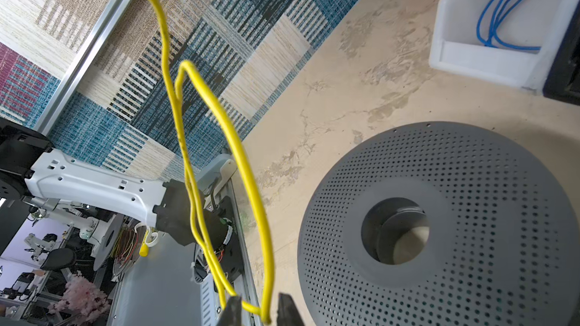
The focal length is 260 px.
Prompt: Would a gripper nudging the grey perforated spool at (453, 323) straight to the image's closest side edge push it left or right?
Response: right

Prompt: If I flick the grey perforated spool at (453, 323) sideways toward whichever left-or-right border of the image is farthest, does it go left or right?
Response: left

